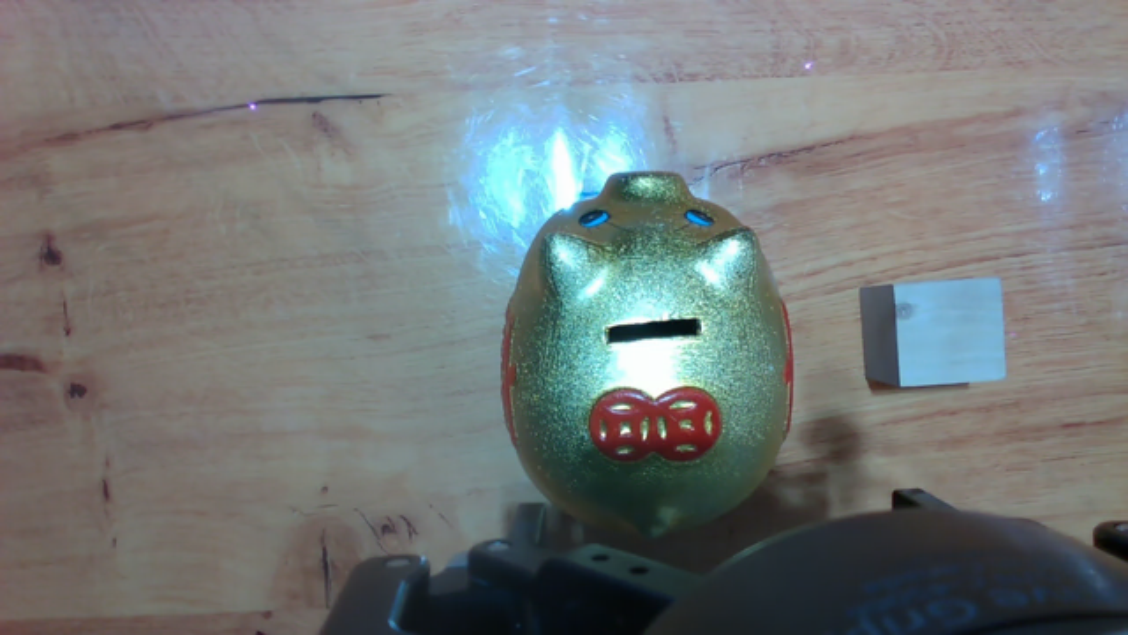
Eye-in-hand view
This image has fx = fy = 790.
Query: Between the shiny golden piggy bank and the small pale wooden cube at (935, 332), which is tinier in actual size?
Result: small pale wooden cube
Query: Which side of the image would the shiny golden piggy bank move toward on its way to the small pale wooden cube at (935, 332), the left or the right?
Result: right
